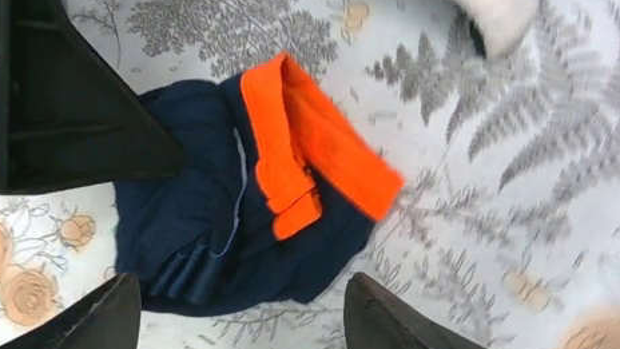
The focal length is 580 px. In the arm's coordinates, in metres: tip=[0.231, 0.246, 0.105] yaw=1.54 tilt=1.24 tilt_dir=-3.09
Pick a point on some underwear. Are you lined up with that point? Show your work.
Underwear: pixel (242, 234)
Going straight down, the gripper lands at: (300, 342)
Offset right in the image ≈ -0.019 m
Offset up in the image ≈ 0.040 m
Image right, in the arm's axes = (cos(yaw), sin(yaw)) = (cos(1.54), sin(1.54)) = (0.031, 1.000)
Image up, in the arm's axes = (-sin(yaw), cos(yaw)) = (-1.000, 0.031)
Move = offset right * image right + offset up * image up = -0.019 * (0.031, 1.000) + 0.040 * (-1.000, 0.031) = (-0.041, -0.018) m
New position = tip + move = (0.231, 0.246) + (-0.041, -0.018) = (0.190, 0.228) m
Length of the move = sqrt((-0.041)^2 + (-0.018)^2) = 0.045 m
Lined up (within 0.02 m)? 0.045 >= 0.02, so no
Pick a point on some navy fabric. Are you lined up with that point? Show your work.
Navy fabric: pixel (206, 258)
Going straight down, the gripper lands at: (300, 342)
Offset right in the image ≈ -0.033 m
Offset up in the image ≈ 0.030 m
Image right, in the arm's axes = (cos(yaw), sin(yaw)) = (cos(1.54), sin(1.54)) = (0.031, 1.000)
Image up, in the arm's axes = (-sin(yaw), cos(yaw)) = (-1.000, 0.031)
Move = offset right * image right + offset up * image up = -0.033 * (0.031, 1.000) + 0.030 * (-1.000, 0.031) = (-0.031, -0.032) m
New position = tip + move = (0.231, 0.246) + (-0.031, -0.032) = (0.200, 0.214) m
Length of the move = sqrt((-0.031)^2 + (-0.032)^2) = 0.045 m
Lined up (within 0.02 m)? 0.045 >= 0.02, so no
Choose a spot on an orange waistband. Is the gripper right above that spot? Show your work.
Orange waistband: pixel (305, 135)
Going straight down, the gripper lands at: (300, 342)
Offset right in the image ≈ 0.010 m
Offset up in the image ≈ 0.077 m
Image right, in the arm's axes = (cos(yaw), sin(yaw)) = (cos(1.54), sin(1.54)) = (0.031, 1.000)
Image up, in the arm's axes = (-sin(yaw), cos(yaw)) = (-1.000, 0.031)
Move = offset right * image right + offset up * image up = 0.010 * (0.031, 1.000) + 0.077 * (-1.000, 0.031) = (-0.077, 0.012) m
New position = tip + move = (0.231, 0.246) + (-0.077, 0.012) = (0.154, 0.258) m
Length of the move = sqrt((-0.077)^2 + 0.012^2) = 0.078 m
Lined up (within 0.02 m)? 0.078 >= 0.02, so no
